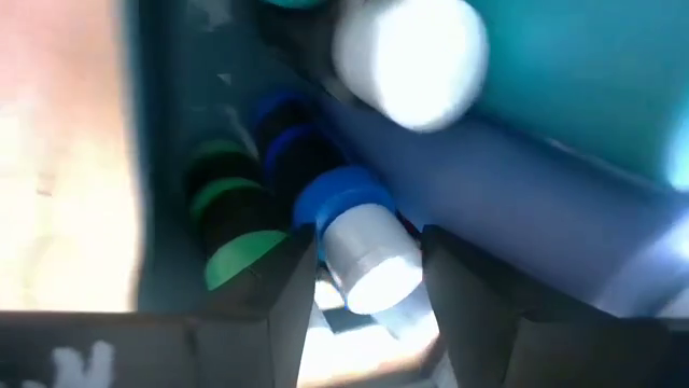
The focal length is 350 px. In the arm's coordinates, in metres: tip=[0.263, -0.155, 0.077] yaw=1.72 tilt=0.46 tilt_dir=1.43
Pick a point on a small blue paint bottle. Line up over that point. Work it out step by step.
Small blue paint bottle: pixel (361, 243)
Going straight down, the gripper lands at: (375, 255)
Gap right in the image ≈ -0.008 m
Gap up in the image ≈ 0.011 m
Image right, in the arm's axes = (cos(yaw), sin(yaw)) = (cos(1.72), sin(1.72)) = (-0.149, 0.989)
Image up, in the arm's axes = (-sin(yaw), cos(yaw)) = (-0.989, -0.149)
Move = gap right × image right + gap up × image up = -0.008 × (-0.149, 0.989) + 0.011 × (-0.989, -0.149) = (-0.010, -0.010) m
New position = tip + move = (0.263, -0.155) + (-0.010, -0.010) = (0.253, -0.165) m
Length of the move = √((-0.010)² + (-0.010)²) = 0.014 m
Lined up to begin with (within 0.02 m)? 0.014 < 0.02, so yes
